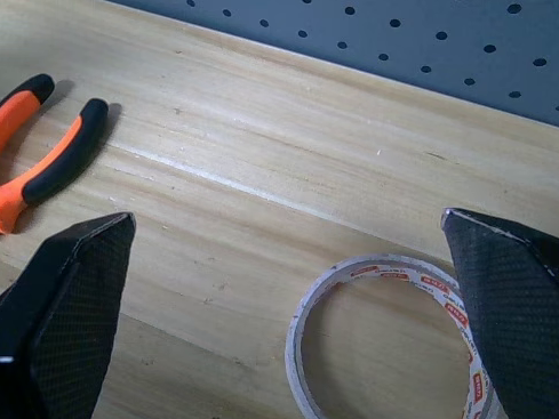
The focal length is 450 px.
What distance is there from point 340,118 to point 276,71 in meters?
0.052

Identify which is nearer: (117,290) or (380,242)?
(117,290)

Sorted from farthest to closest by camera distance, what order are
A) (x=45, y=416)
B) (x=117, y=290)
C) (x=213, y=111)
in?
(x=213, y=111) → (x=117, y=290) → (x=45, y=416)

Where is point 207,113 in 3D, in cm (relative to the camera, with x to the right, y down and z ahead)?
(-4.4, -5.8, 26.8)

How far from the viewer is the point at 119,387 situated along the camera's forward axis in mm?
202

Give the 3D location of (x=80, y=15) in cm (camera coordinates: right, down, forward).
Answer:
(-13.9, -13.6, 29.9)

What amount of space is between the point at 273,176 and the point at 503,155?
0.130 meters

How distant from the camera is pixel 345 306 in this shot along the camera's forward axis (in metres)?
0.221

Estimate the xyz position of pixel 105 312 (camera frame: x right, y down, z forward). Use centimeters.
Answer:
(-3.2, 1.9, 8.1)

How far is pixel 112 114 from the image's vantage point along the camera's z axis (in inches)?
10.43

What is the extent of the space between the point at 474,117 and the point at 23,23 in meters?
0.303

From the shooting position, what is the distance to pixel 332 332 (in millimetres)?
215

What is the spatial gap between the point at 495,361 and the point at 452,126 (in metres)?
0.208

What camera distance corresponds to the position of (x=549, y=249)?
7.7cm

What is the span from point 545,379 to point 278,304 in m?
0.156

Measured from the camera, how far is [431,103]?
0.274 meters

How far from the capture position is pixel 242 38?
29.4cm

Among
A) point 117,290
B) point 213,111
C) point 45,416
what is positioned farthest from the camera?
point 213,111

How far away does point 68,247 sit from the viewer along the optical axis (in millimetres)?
71

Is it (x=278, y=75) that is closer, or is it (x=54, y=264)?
(x=54, y=264)

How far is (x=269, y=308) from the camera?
0.220 metres

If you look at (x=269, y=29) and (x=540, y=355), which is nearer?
(x=540, y=355)

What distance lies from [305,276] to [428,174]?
9.2cm
